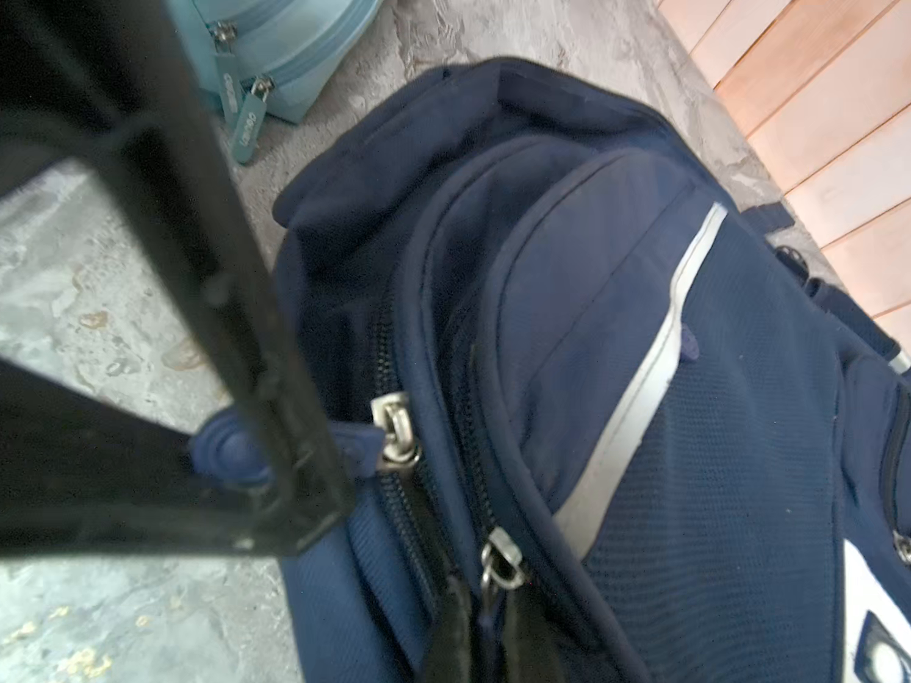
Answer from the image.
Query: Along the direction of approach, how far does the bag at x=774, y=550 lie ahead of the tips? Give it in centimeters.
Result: About 3.2 centimeters
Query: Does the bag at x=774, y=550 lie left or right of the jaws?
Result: Right
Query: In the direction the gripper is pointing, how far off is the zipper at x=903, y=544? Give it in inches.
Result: About 2.7 inches
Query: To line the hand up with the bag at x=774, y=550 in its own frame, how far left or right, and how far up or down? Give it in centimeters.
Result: 9.8 centimeters right / 2.7 centimeters down
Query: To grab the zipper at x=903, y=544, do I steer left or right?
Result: Right
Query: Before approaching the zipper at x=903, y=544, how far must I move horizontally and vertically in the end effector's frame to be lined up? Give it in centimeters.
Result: 19.7 centimeters right / 7.0 centimeters down
